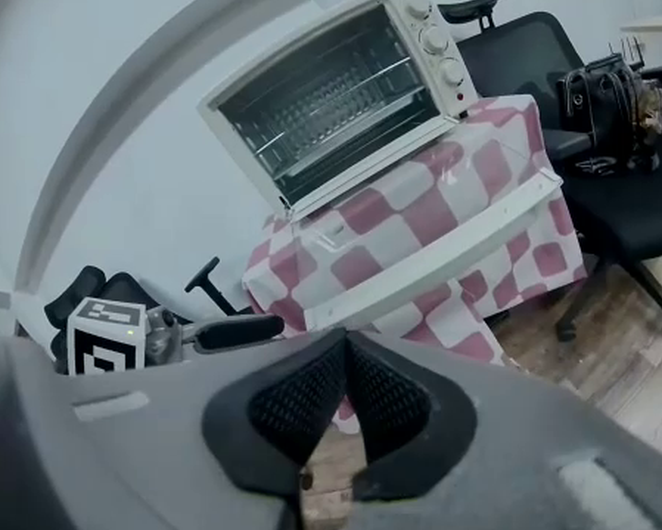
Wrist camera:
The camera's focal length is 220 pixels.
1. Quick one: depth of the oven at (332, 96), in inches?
Roughly 18.0 in.
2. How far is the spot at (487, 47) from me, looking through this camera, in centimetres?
About 45.9 cm.
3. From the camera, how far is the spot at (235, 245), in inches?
Estimated at 38.1 in.
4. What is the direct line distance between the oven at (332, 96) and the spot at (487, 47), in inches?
It's about 26.0 in.
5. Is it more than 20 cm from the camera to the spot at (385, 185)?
yes
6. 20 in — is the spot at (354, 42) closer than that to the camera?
yes
